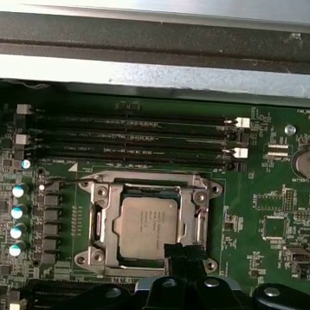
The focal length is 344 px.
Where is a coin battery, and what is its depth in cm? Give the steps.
Position in the image: (309, 164)
Edges: (308, 147), (308, 178)
Apparent span = 178 − 147 = 31 px
True span ≈ 2.2 cm
Depth = focal length × true span ÷ apparent span = 344 × 2.2 ÷ 31 = 24.4 cm
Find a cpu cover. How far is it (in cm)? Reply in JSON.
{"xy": [101, 219], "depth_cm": 24.0}
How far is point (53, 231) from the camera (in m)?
0.238
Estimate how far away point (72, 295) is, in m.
0.240
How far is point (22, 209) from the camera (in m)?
0.237
